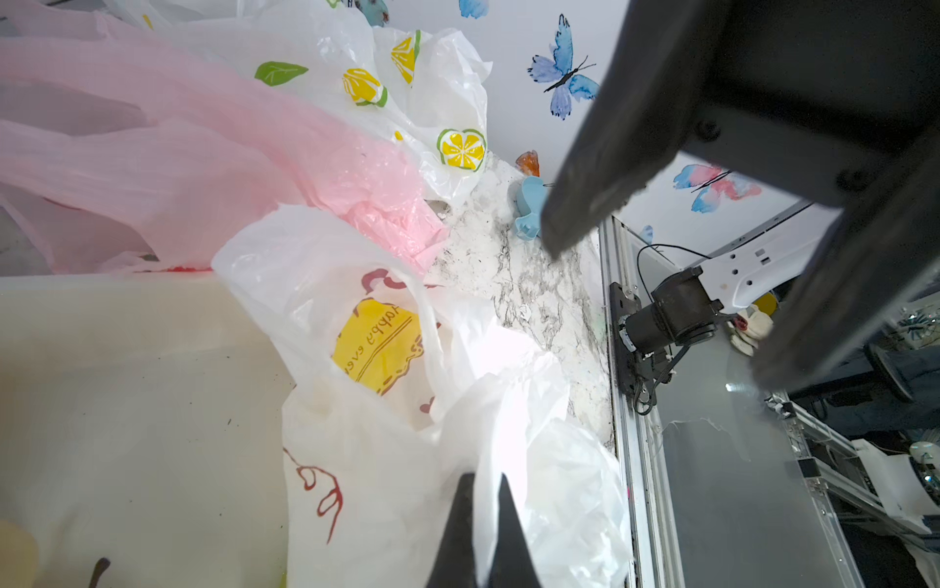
the pink bag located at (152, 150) left/right of gripper: left
end effector approach offset of the pink bag (inches): 4.2
vertical fingertip jog to the pink bag in wrist frame (inches): up 3.0
